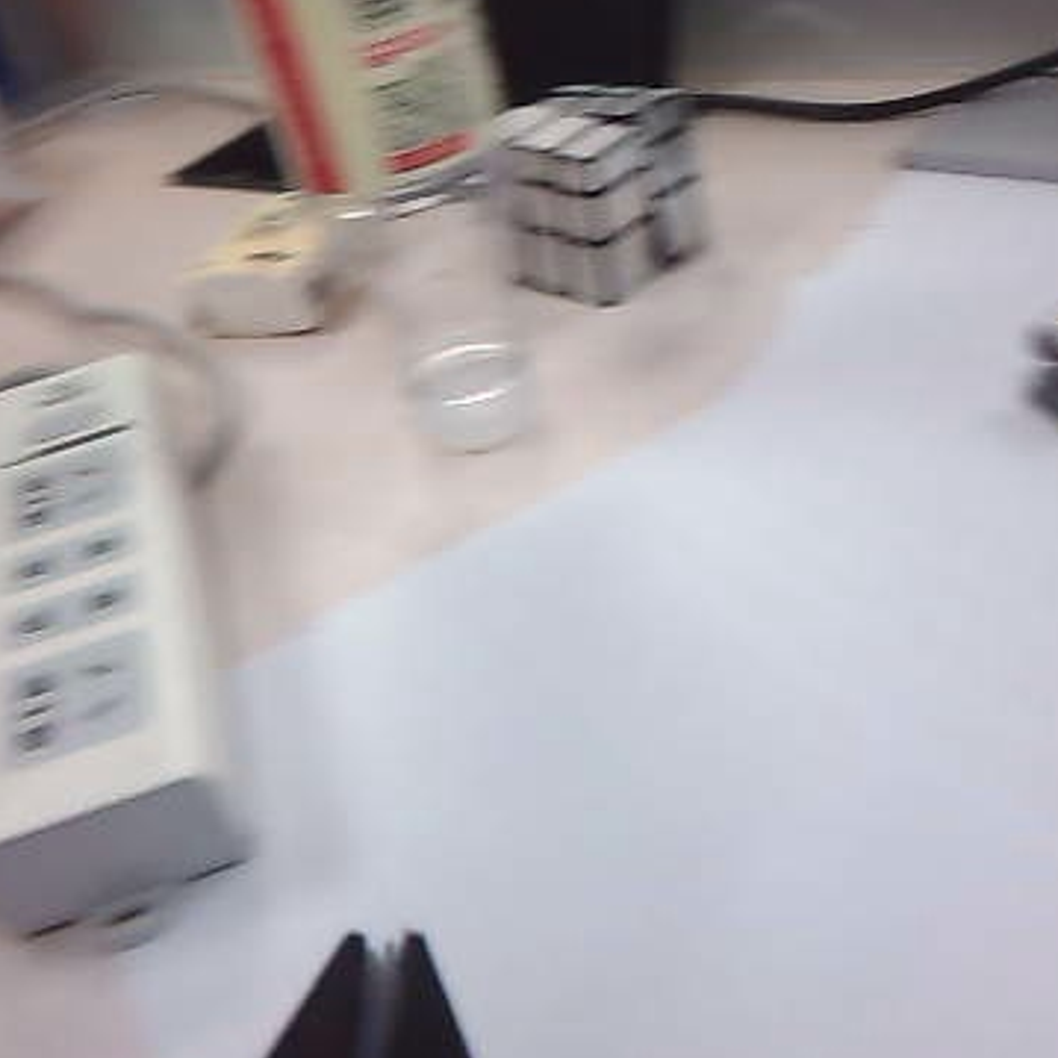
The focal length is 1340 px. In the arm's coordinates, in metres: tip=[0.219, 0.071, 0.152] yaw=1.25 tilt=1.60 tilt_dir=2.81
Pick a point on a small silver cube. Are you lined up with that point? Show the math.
Small silver cube: pixel (605, 187)
Spot straight below the gripper: below the image
Gap right in the image ~ 0.020 m
Gap up in the image ~ 0.378 m
Image right, in the arm's axes = (cos(yaw), sin(yaw)) = (cos(1.25), sin(1.25)) = (0.315, 0.949)
Image up, in the arm's axes = (-sin(yaw), cos(yaw)) = (-0.949, 0.315)
Move = gap right * image right + gap up * image up = 0.020 * (0.315, 0.949) + 0.378 * (-0.949, 0.315) = (-0.352, 0.138) m
Goal = tip + move = (0.219, 0.071) + (-0.352, 0.138) = (-0.133, 0.209) m
Distance to move = sqrt((-0.352)**2 + 0.138**2) = 0.378 m
Lined up (within 0.02 m)? 0.378 >= 0.02, so no
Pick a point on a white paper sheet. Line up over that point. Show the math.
White paper sheet: pixel (873, 702)
Spot straight below the gripper: below the image
Gap right in the image ~ 0.061 m
Gap up in the image ~ 0.162 m
Image right, in the arm's axes = (cos(yaw), sin(yaw)) = (cos(1.25), sin(1.25)) = (0.315, 0.949)
Image up, in the arm's axes = (-sin(yaw), cos(yaw)) = (-0.949, 0.315)
Move = gap right * image right + gap up * image up = 0.061 * (0.315, 0.949) + 0.162 * (-0.949, 0.315) = (-0.135, 0.109) m
Goal = tip + move = (0.219, 0.071) + (-0.135, 0.109) = (0.084, 0.180) m
Distance to move = sqrt((-0.135)**2 + 0.109**2) = 0.174 m
Lined up before moving (within 0.02 m)? 0.174 >= 0.02, so no
